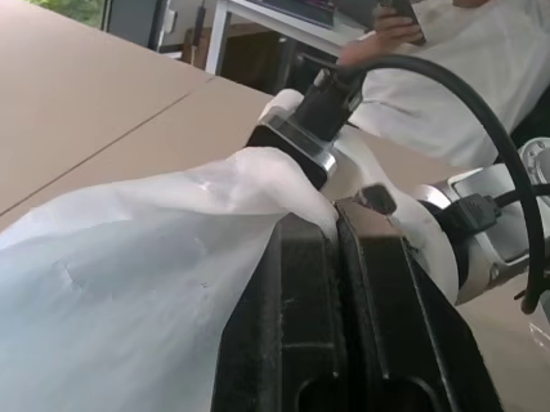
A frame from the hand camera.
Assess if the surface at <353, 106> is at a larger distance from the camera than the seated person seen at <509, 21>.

No.

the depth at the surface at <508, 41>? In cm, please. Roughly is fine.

88 centimeters.

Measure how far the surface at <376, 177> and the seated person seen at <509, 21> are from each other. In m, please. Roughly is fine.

0.82 meters.

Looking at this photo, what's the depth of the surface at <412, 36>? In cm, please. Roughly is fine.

89 centimeters.

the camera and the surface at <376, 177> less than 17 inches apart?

Yes.

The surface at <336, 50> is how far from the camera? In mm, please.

1031 millimeters.

